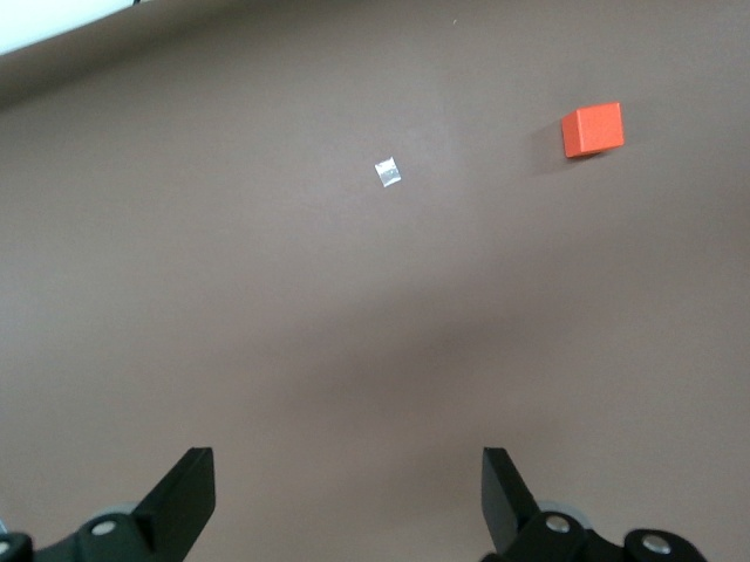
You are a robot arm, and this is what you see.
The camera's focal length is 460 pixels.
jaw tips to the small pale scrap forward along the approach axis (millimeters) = 415
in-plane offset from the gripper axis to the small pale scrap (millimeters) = right: 23 and up: 164
